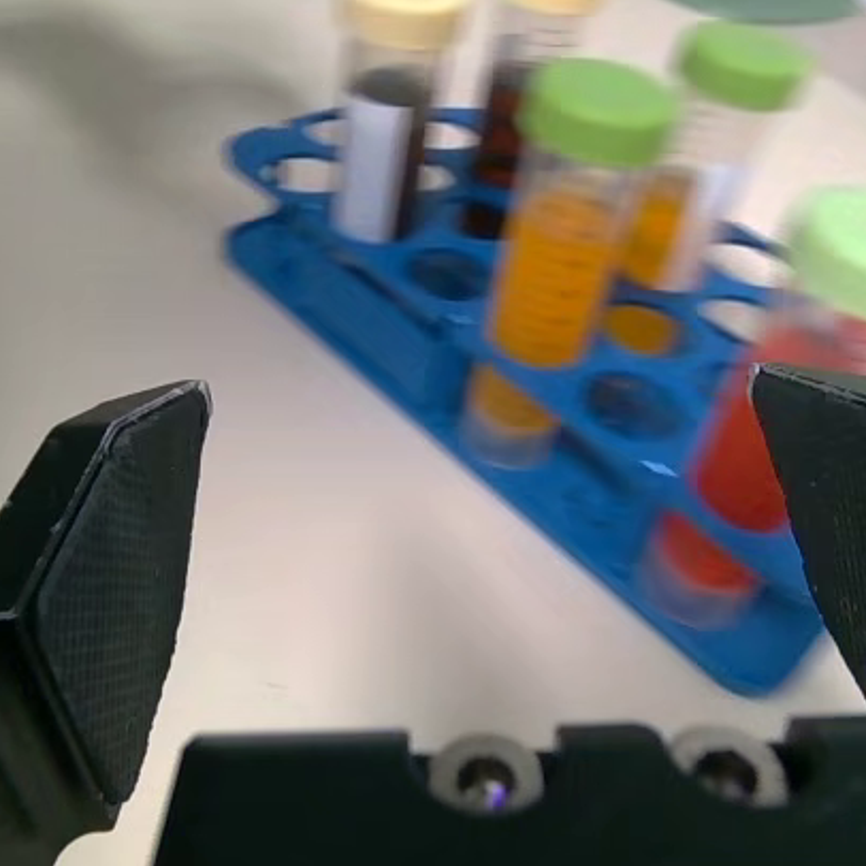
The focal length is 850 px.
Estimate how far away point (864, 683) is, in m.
0.082
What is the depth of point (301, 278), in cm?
29.1
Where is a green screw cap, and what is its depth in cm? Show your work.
Location: (745, 67)
Endpoints: (682, 51), (802, 81)
Apparent span = sqrt((802 - 682)^2 + (81 - 51)^2) = 124 px
True span: about 3.2 cm
Depth = focal length * true span / apparent span = 850 * 3.2 / 124 = 21.9 cm
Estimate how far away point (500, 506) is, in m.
0.254
